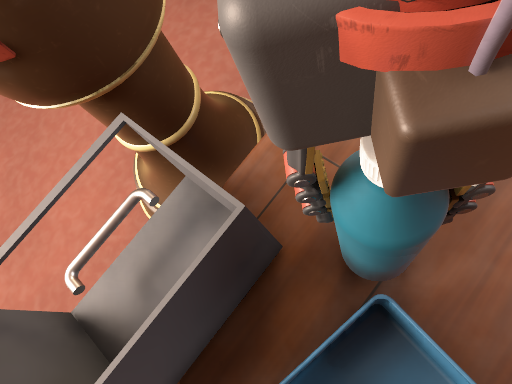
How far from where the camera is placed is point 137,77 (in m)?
0.655

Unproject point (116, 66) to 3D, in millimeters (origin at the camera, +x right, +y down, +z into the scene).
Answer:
(-215, -194, 538)

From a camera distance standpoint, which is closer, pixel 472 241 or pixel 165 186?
pixel 472 241

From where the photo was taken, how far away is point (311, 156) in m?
0.150

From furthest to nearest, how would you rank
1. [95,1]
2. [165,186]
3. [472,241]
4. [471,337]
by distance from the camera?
[165,186] → [95,1] → [472,241] → [471,337]

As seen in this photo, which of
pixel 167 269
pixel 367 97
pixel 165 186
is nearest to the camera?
pixel 367 97

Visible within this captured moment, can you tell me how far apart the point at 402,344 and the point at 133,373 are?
210mm

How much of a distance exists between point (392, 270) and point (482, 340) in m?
0.111

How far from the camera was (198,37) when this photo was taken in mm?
1582

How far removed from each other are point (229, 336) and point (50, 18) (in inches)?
16.86

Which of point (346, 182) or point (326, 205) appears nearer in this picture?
point (346, 182)

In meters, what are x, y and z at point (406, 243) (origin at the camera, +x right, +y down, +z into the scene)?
(0.074, 0.025, 0.171)

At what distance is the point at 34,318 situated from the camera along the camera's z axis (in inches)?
12.74

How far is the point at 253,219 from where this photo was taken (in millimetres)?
250

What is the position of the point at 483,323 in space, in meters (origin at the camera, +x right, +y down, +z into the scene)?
(0.183, 0.106, 0.280)

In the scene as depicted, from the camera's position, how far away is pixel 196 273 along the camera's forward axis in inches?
8.94

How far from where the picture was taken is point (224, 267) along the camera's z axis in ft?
0.847

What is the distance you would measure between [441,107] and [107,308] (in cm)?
38.3

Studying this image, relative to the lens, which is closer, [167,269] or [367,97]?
[367,97]

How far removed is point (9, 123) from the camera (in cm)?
171.7

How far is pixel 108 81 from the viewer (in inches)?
21.81

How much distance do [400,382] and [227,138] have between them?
31.35 inches

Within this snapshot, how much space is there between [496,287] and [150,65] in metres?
0.639
